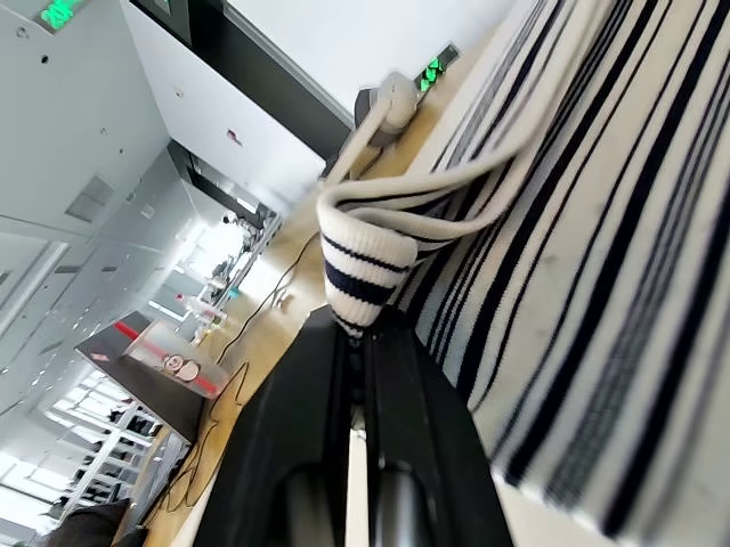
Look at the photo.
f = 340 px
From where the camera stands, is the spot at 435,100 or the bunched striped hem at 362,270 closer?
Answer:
Of the spot at 435,100 and the bunched striped hem at 362,270, the shallower in depth is the bunched striped hem at 362,270.
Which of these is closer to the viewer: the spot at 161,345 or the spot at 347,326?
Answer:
Between the spot at 161,345 and the spot at 347,326, the one that comes first in depth is the spot at 347,326.
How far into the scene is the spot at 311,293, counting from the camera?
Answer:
The photo places the spot at 311,293 at a depth of 55.0 cm.
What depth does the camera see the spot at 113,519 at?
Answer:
Relative to the camera, the spot at 113,519 sits at a depth of 71.0 cm.
